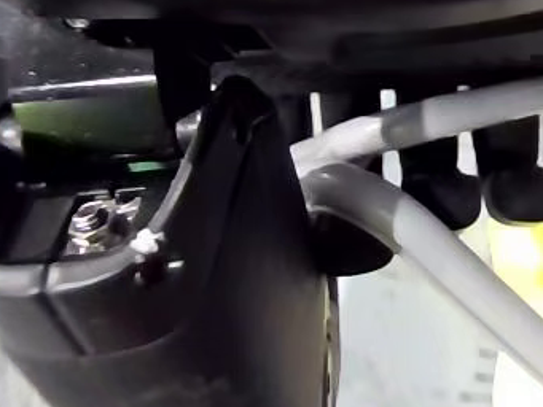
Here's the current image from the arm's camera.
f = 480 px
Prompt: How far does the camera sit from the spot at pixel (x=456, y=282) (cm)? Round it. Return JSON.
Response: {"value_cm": 10}

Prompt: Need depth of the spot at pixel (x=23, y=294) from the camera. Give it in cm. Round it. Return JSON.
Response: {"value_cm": 5}

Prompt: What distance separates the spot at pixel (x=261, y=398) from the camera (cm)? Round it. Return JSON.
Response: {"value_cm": 7}

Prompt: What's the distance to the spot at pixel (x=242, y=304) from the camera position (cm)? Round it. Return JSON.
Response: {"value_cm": 6}

